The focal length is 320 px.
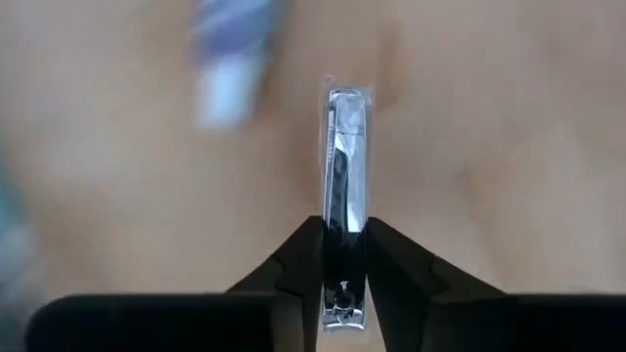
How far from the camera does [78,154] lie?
0.451ft

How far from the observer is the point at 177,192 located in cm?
13.7

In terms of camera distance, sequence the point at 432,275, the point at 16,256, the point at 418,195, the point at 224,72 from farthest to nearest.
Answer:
the point at 16,256 → the point at 418,195 → the point at 224,72 → the point at 432,275

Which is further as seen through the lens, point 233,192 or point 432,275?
point 233,192

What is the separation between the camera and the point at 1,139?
13.9 cm

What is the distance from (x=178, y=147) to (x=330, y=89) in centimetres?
6.7

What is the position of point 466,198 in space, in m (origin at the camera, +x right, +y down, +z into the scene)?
(0.060, 0.008, 0.127)

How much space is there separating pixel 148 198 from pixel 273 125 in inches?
2.56

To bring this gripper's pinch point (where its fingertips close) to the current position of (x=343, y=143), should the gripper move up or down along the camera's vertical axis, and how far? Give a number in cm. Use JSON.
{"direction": "up", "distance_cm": 3.0}

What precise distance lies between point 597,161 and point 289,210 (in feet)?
0.397

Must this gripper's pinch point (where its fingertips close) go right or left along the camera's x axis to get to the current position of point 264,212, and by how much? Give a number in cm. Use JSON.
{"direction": "left", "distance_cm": 3.2}

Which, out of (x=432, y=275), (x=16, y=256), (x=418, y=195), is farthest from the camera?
(x=16, y=256)

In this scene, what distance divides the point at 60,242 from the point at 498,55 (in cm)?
20.4

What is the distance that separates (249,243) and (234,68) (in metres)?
0.073

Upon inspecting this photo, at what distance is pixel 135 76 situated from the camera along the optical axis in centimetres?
12.9

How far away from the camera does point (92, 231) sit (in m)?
0.145

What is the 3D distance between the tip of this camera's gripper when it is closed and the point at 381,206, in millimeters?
28

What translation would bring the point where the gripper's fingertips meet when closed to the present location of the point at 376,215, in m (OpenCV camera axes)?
(0.015, -0.004, 0.021)

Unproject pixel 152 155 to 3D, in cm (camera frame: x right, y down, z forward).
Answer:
(-7.0, -1.0, 13.5)

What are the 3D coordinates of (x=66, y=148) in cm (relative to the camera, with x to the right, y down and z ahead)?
(-11.0, -1.4, 13.8)

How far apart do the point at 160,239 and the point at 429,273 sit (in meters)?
0.121

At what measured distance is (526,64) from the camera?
11.5cm

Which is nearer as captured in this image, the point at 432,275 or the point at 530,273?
the point at 432,275

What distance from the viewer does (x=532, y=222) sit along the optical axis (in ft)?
0.414

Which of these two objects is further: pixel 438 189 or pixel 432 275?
pixel 438 189

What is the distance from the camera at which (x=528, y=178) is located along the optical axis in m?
0.123

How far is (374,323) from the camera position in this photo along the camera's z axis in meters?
0.141
